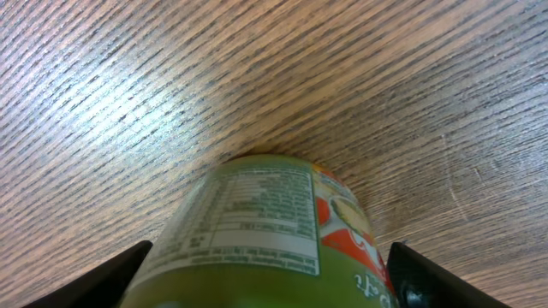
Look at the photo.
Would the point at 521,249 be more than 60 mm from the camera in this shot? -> Yes.
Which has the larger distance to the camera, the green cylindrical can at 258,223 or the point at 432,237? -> That would be the point at 432,237.
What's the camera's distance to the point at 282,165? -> 86 mm or so.
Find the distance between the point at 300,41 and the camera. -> That's 81 mm.
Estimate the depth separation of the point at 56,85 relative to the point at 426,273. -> 22 mm more distance.
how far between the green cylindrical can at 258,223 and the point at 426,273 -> Estimated: 47 mm.
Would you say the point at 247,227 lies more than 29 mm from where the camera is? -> Yes.
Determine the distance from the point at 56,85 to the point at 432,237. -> 144 mm
